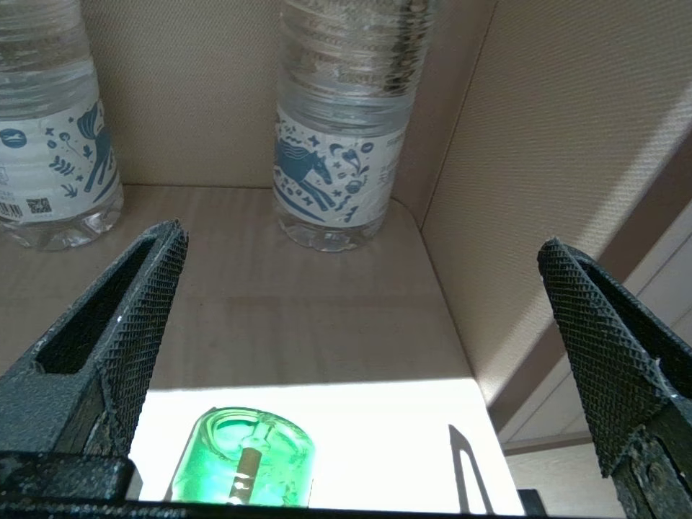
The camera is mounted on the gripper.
- i need the depth for the spot at (315,238)
I need it in cm.
- That's 26.8 cm.
- whats closer to the camera the spot at (522,71) or the spot at (203,296)
- The spot at (522,71), it seems.
- What depth does the camera see the spot at (190,100) at (cm)?
- Roughly 26.0 cm from the viewpoint.
